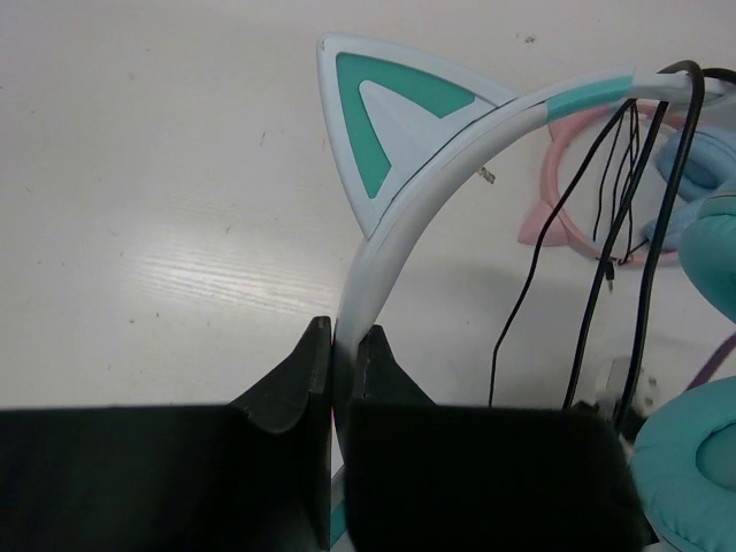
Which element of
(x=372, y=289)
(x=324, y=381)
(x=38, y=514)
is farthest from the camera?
(x=372, y=289)

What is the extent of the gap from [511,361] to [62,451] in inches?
18.70

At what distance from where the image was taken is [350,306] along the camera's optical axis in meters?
0.125

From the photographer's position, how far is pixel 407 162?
11.8cm

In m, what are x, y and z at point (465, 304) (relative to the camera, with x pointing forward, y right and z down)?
(0.473, 0.101, 0.025)

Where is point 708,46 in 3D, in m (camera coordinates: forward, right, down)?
(0.523, 0.399, -0.273)

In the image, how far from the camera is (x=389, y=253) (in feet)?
0.395

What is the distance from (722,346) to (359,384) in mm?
558

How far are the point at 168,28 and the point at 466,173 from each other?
1.629ft

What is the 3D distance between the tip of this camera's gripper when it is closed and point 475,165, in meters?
0.066

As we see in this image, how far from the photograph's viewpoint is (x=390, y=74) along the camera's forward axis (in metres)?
0.115

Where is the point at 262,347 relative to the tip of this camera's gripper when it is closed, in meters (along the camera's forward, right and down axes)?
(0.305, -0.100, 0.051)

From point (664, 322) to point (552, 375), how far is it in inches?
5.49

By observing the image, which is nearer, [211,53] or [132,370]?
[132,370]

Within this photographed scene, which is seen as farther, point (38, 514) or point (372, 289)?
point (372, 289)

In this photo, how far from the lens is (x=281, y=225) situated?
46.7 centimetres

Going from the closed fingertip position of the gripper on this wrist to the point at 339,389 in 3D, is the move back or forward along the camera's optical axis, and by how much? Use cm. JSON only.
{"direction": "back", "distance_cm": 3.3}

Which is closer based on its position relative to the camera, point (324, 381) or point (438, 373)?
point (324, 381)

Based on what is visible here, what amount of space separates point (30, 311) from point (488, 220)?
0.474 m

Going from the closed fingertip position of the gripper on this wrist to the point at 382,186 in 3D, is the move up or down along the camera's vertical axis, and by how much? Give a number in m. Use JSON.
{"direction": "up", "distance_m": 0.041}

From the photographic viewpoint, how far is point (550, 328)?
0.476 metres

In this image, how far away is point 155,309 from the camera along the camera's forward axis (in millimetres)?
450

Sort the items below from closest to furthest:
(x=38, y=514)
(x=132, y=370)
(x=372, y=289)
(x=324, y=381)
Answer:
(x=38, y=514)
(x=324, y=381)
(x=372, y=289)
(x=132, y=370)

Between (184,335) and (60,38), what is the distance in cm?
34.0

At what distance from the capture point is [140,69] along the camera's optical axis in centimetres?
47.3

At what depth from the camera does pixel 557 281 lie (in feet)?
1.581

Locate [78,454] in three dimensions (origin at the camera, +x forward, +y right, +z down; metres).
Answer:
(0.033, -0.021, 0.013)
